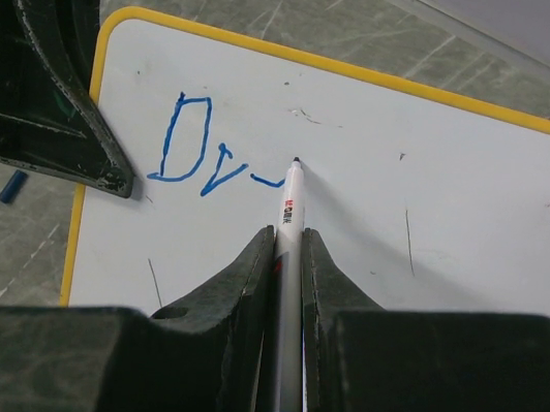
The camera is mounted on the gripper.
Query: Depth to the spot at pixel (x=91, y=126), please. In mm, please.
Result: Estimated at 213 mm.
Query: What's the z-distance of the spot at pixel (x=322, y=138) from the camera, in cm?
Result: 19.6 cm from the camera.
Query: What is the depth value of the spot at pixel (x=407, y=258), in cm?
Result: Maybe 19.9 cm.
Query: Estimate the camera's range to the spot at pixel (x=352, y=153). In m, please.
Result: The camera is 0.194 m from the spot at pixel (x=352, y=153).
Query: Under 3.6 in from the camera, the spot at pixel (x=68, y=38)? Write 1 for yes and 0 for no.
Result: 0
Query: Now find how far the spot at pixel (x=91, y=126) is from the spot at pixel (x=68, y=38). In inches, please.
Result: Close to 2.0 in.
